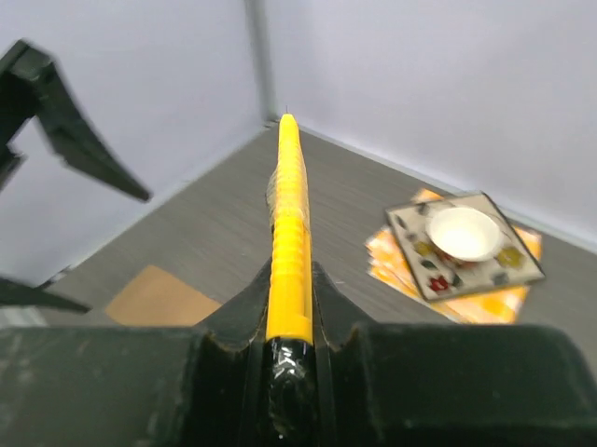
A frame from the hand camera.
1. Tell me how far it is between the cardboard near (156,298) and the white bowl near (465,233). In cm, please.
The Euclidean distance from the cardboard near (156,298) to the white bowl near (465,233) measures 49.3 cm.
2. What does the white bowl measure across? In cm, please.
The physical width of the white bowl comes out to 11.8 cm.
